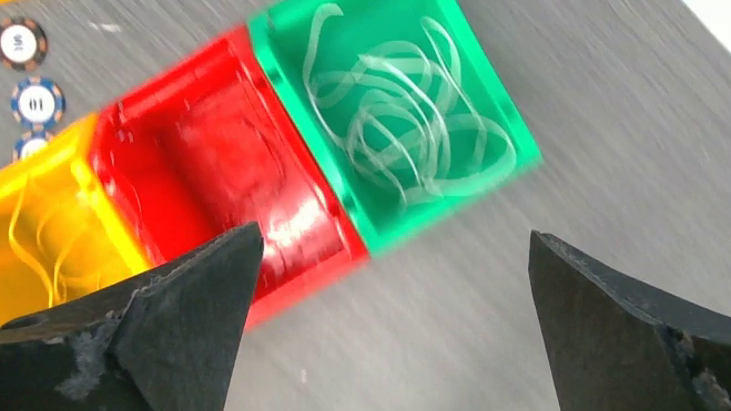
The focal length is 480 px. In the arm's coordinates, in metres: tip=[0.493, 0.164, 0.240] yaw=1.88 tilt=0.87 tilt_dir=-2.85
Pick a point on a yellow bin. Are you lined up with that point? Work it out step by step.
Yellow bin: pixel (31, 243)
Going straight down, the gripper lands at: (393, 205)
Offset right in the picture ≈ -0.259 m
Offset up in the picture ≈ -0.030 m
Picture right, in the arm's axes = (cos(yaw), sin(yaw)) = (cos(1.88), sin(1.88)) = (-0.304, 0.953)
Picture up, in the arm's axes = (-sin(yaw), cos(yaw)) = (-0.953, -0.304)
Move = offset right · picture right + offset up · picture up = -0.259 · (-0.304, 0.953) + (-0.030) · (-0.953, -0.304) = (0.107, -0.238) m
Target = tip + move = (0.493, 0.164) + (0.107, -0.238) = (0.600, -0.074) m
Distance to move = √(0.107² + (-0.238)²) = 0.261 m
Lined up (within 0.02 m)? 0.261 ≥ 0.02, so no
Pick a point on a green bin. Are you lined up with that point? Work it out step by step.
Green bin: pixel (397, 102)
Going straight down, the gripper lands at: (393, 205)
Offset right in the picture ≈ 0.003 m
Offset up in the picture ≈ 0.076 m
Picture right, in the arm's axes = (cos(yaw), sin(yaw)) = (cos(1.88), sin(1.88)) = (-0.304, 0.953)
Picture up, in the arm's axes = (-sin(yaw), cos(yaw)) = (-0.953, -0.304)
Move = offset right · picture right + offset up · picture up = 0.003 · (-0.304, 0.953) + 0.076 · (-0.953, -0.304) = (-0.073, -0.020) m
Target = tip + move = (0.493, 0.164) + (-0.073, -0.020) = (0.420, 0.144) m
Distance to move = √((-0.073)² + (-0.020)²) = 0.076 m
Lined up (within 0.02 m)? 0.076 ≥ 0.02, so no
